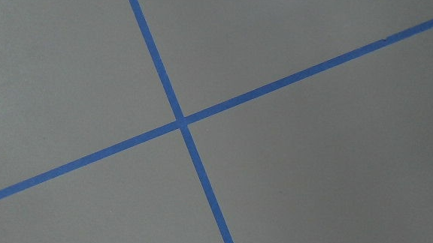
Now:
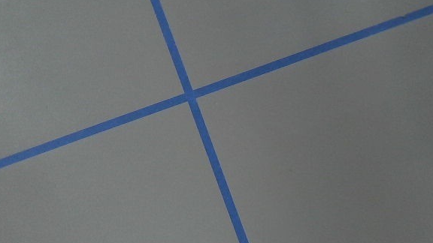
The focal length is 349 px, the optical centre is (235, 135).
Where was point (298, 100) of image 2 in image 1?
[286, 124]
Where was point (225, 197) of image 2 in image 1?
[219, 220]
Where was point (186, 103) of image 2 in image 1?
[178, 130]
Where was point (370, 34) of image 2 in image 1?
[354, 57]
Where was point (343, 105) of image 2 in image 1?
[330, 127]
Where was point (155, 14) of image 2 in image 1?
[147, 46]
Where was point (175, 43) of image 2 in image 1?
[166, 73]
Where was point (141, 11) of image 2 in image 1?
[133, 43]
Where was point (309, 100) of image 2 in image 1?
[297, 123]
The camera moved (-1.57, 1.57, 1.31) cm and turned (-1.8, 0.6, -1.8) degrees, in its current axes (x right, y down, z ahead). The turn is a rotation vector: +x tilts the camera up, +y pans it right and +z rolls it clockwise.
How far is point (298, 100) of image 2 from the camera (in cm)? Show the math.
Match in image 1: (286, 124)
Lens distortion: small
Without the rotation = (286, 124) rotated by (1.8, -0.6, 1.8) degrees = (283, 115)
Disparity in x = 283 - 298 = -15 px
Pixels from centre = 283 - 235 = 48 px
Depth = (focal length * move right - pixels from centre * move ahead) / disparity = (349 * (-1.57) - 48 * 1.31) / (-15) = (-547.93 - 62.88) / (-15) = -610.81 / (-15) = 40.7 cm
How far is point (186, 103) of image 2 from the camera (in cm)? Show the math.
Match in image 1: (178, 130)
Lens distortion: small
Without the rotation = (178, 130) rotated by (1.8, -0.6, 1.8) degrees = (175, 117)
Disparity in y = 117 - 103 = 14 px
Pixels from centre = 117 - 135 = -18 px
Depth = (focal length * move down - pixels from centre * move ahead) / disparity = (349 * 1.57 - (-18) * 1.31) / 14 = (547.93 - (-23.58)) / 14 = 571.51 / 14 = 40.8 cm
